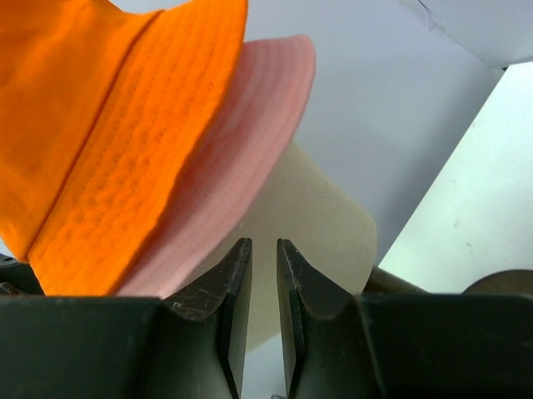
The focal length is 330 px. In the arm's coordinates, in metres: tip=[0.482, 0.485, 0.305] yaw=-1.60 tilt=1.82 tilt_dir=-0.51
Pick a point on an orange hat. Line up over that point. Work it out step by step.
Orange hat: at (108, 87)
Spot straight below the gripper: (258, 239)
Offset right in the picture ≈ 0.020 m (as if seen from straight overhead; perspective puts the point's pixel left of the landing spot)
Offset up in the picture ≈ 0.043 m
Picture right, in the arm's axes = (cos(yaw), sin(yaw)) = (cos(-1.60), sin(-1.60)) = (-0.029, -1.000)
Picture up, in the arm's axes = (-sin(yaw), cos(yaw)) = (1.000, -0.029)
Move = offset right × picture right + offset up × picture up = 0.020 × (-0.029, -1.000) + 0.043 × (1.000, -0.029) = (0.042, -0.021) m
Goal = tip + move = (0.482, 0.485) + (0.042, -0.021) = (0.524, 0.464) m
Length of the move = √(0.042² + (-0.021)²) = 0.047 m
Already lined up (within 0.02 m)? 0.047 ≥ 0.02, so no
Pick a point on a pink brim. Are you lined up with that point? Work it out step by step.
Pink brim: at (254, 126)
Spot straight below the gripper: (258, 239)
Offset right in the picture ≈ 0.039 m
Offset up in the picture ≈ 0.035 m
Picture right, in the arm's axes = (cos(yaw), sin(yaw)) = (cos(-1.60), sin(-1.60)) = (-0.029, -1.000)
Picture up, in the arm's axes = (-sin(yaw), cos(yaw)) = (1.000, -0.029)
Move = offset right × picture right + offset up × picture up = 0.039 × (-0.029, -1.000) + 0.035 × (1.000, -0.029) = (0.034, -0.040) m
Goal = tip + move = (0.482, 0.485) + (0.034, -0.040) = (0.516, 0.445) m
Length of the move = √(0.034² + (-0.040)²) = 0.052 m
Lined up (within 0.02 m)? 0.052 ≥ 0.02, so no
